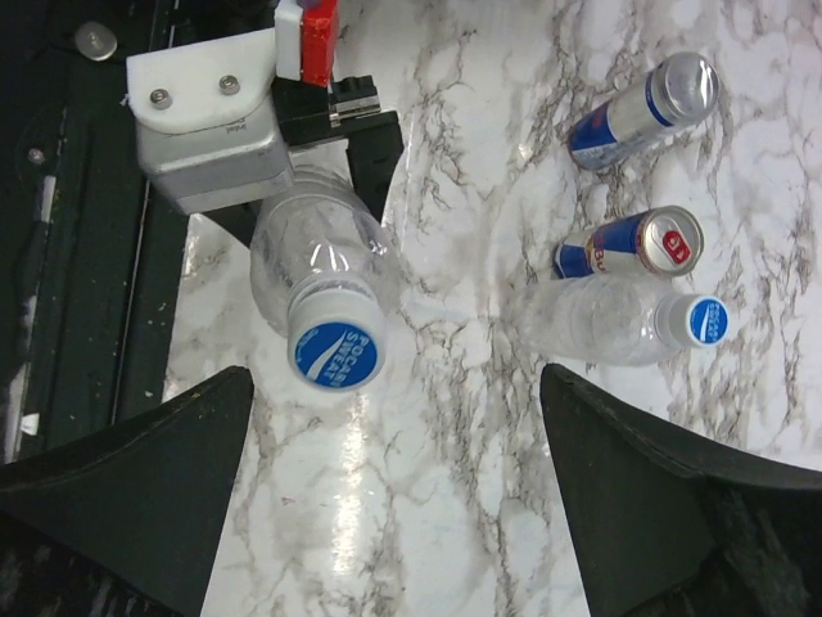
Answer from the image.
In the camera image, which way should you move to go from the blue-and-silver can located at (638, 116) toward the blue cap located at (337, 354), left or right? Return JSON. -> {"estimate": "left"}
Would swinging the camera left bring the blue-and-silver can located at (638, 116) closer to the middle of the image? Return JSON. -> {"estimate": "no"}
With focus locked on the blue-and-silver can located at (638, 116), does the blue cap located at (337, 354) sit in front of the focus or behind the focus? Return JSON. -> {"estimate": "in front of the focus"}
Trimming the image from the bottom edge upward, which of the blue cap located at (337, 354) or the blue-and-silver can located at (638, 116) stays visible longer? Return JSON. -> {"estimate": "the blue-and-silver can"}
